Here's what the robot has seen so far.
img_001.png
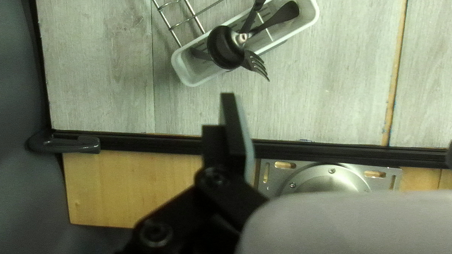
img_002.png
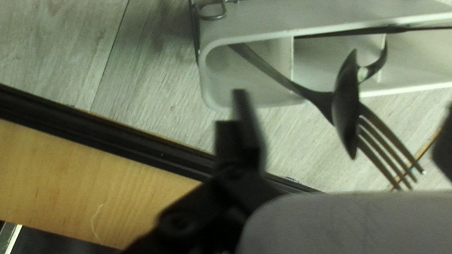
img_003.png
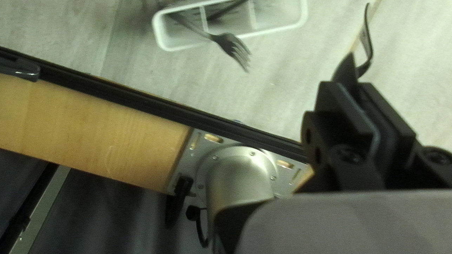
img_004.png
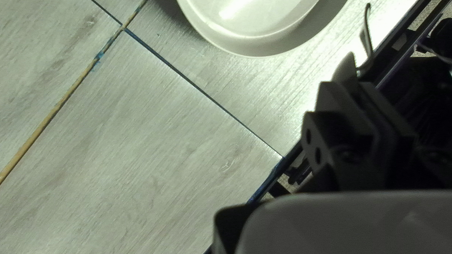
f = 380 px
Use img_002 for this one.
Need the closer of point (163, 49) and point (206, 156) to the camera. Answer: Point (163, 49), by the look of it.
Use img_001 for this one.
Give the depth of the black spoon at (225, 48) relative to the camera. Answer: Estimated at 34.6 cm.
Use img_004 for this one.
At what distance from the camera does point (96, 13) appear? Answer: 32.9 cm from the camera.
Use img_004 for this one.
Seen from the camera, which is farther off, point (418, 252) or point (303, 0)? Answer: Probably point (303, 0).
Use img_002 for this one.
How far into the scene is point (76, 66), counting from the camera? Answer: The depth is 29.5 cm.
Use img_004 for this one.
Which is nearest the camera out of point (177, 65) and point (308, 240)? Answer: The closer one is point (308, 240).
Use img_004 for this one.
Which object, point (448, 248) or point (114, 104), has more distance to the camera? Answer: Probably point (114, 104).
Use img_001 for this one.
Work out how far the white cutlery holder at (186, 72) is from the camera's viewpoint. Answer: 41.6 cm, roughly.
